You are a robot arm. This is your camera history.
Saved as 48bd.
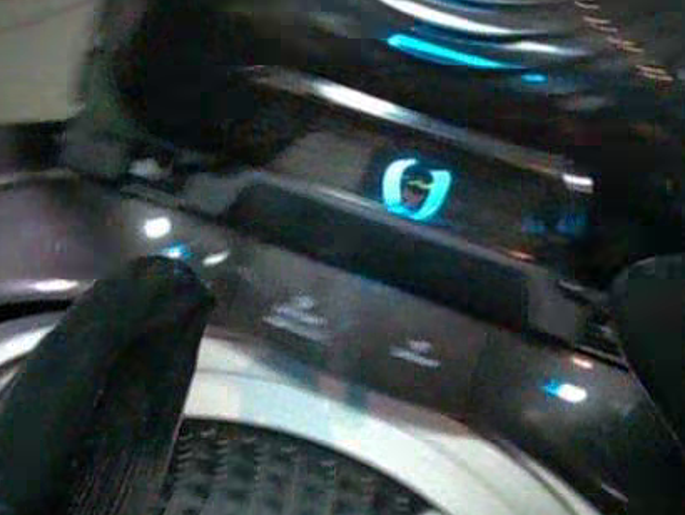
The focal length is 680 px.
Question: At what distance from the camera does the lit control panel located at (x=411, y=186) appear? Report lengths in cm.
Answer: Roughly 42.7 cm.

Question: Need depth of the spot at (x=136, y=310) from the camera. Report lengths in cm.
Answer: Roughly 7.9 cm.

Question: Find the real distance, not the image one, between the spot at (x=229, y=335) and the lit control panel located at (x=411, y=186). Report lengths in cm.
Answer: Roughly 15.1 cm.

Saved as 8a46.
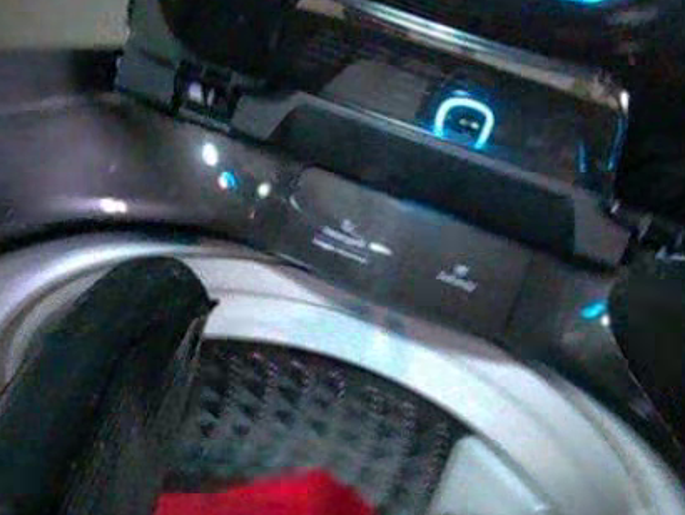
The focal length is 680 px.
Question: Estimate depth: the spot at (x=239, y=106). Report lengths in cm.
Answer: Roughly 46.2 cm.

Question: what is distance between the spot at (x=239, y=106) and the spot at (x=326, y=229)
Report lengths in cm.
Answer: Roughly 10.4 cm.

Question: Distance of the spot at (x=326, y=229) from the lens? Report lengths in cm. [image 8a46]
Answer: Roughly 45.2 cm.

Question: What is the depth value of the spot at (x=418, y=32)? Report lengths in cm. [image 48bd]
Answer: Roughly 42.9 cm.

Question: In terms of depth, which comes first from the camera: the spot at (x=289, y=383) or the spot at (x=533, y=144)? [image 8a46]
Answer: The spot at (x=533, y=144).

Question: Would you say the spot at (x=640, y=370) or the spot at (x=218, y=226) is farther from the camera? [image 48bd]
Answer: The spot at (x=218, y=226).

